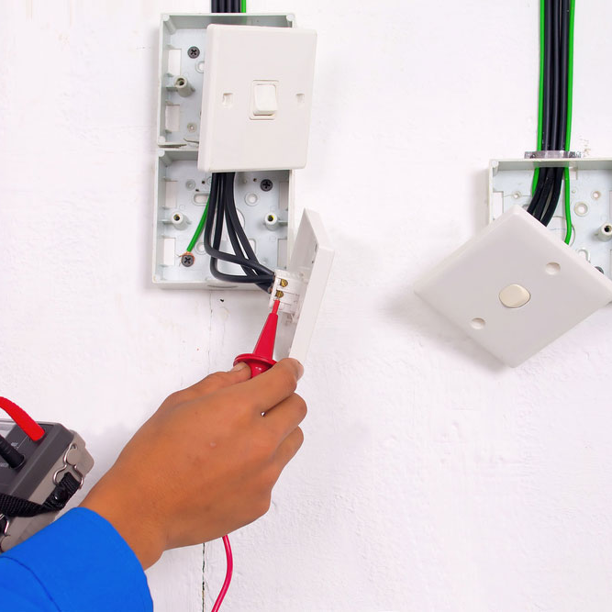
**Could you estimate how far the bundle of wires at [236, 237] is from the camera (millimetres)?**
453 millimetres

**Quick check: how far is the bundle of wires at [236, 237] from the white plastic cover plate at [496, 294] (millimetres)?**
169 millimetres

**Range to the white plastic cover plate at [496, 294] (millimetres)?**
426 millimetres

